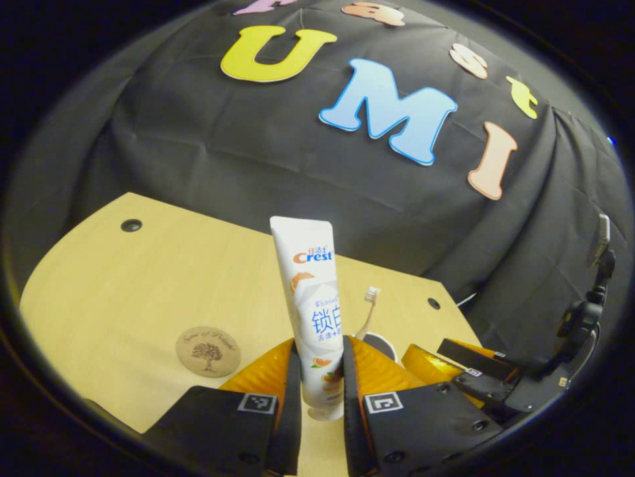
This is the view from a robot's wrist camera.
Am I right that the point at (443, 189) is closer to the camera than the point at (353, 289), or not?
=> No
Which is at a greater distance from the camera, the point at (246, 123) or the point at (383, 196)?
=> The point at (383, 196)
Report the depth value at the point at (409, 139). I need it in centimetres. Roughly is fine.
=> ~57cm
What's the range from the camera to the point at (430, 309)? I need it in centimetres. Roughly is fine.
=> ~57cm
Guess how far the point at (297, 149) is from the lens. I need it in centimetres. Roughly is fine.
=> ~58cm
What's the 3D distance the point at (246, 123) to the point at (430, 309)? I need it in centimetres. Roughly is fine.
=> ~87cm
